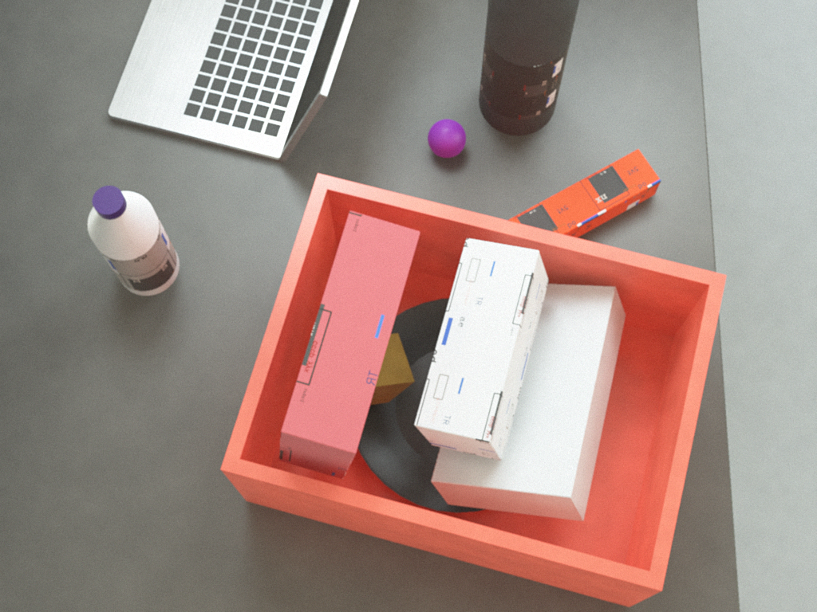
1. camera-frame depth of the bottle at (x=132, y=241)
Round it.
Roughly 1.2 meters
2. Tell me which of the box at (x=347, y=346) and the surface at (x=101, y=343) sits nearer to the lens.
The box at (x=347, y=346)
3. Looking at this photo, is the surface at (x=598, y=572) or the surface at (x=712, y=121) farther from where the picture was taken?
The surface at (x=712, y=121)
